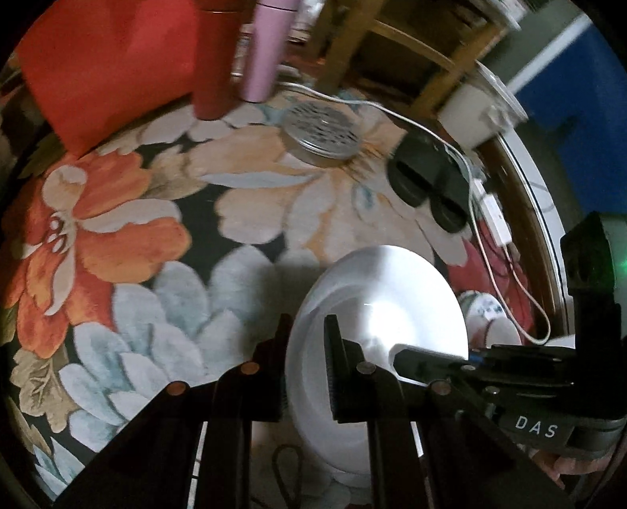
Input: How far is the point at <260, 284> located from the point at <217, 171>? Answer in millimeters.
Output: 166 mm.
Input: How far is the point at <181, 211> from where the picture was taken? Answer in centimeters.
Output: 26.6 cm.
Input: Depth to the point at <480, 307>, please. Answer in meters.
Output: 0.344 m.
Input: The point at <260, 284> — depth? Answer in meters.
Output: 0.272 m.
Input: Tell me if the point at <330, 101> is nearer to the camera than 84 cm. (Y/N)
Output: Y.
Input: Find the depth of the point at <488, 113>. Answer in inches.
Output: 18.1 in.
